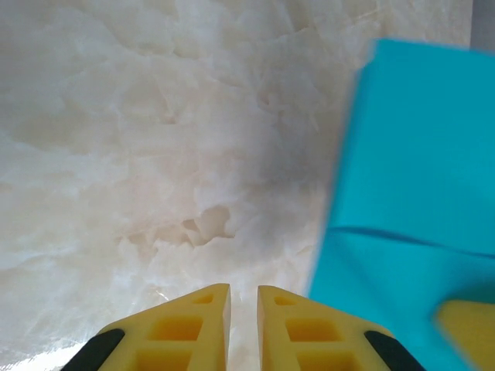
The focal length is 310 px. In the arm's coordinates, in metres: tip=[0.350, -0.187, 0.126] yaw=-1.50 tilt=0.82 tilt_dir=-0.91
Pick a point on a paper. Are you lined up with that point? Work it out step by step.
Paper: pixel (418, 178)
Going straight down, the gripper lands at: (117, 240)
Error right in the image ≈ 0.106 m
Error up in the image ≈ 0.038 m
Image right, in the arm's axes = (cos(yaw), sin(yaw)) = (cos(-1.50), sin(-1.50)) = (0.071, -0.997)
Image up, in the arm's axes = (-sin(yaw), cos(yaw)) = (0.997, 0.071)
Move = error right × image right + error up × image up = 0.106 × (0.071, -0.997) + 0.038 × (0.997, 0.071) = (0.045, -0.103) m
Target = tip + move = (0.350, -0.187) + (0.045, -0.103) = (0.395, -0.290) m
Distance to move = √(0.045² + (-0.103)²) = 0.112 m
Lined up (within 0.02 m)? 0.112 ≥ 0.02, so no
